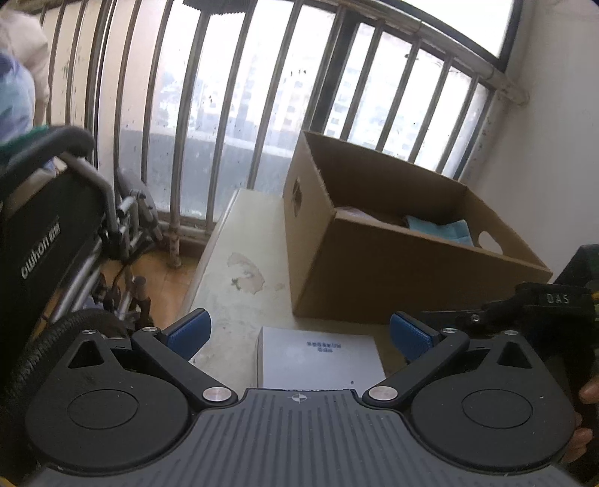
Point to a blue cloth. (442, 229)
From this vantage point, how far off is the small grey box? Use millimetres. approximately 173 mm
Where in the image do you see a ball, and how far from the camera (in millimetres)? no ball in this image
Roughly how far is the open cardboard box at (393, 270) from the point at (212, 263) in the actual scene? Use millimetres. approximately 172 mm
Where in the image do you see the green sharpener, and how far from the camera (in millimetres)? not in view
